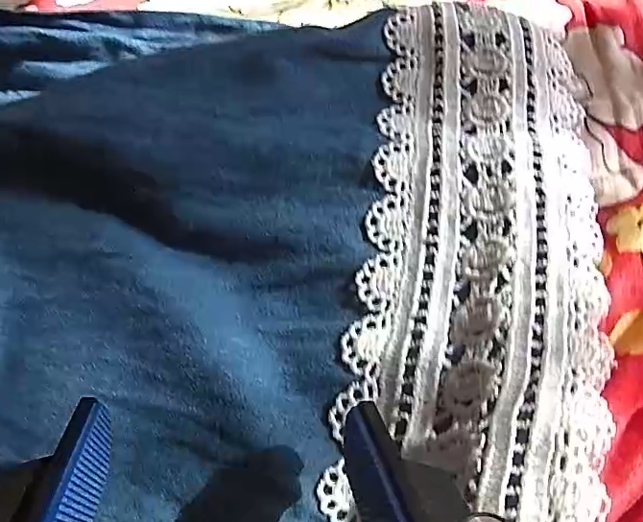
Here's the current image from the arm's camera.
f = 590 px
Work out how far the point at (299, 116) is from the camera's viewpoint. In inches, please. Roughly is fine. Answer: About 7 inches
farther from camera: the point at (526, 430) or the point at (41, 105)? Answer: The point at (41, 105)
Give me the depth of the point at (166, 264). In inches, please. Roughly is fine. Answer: About 7 inches
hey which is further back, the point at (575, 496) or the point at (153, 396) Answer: The point at (153, 396)
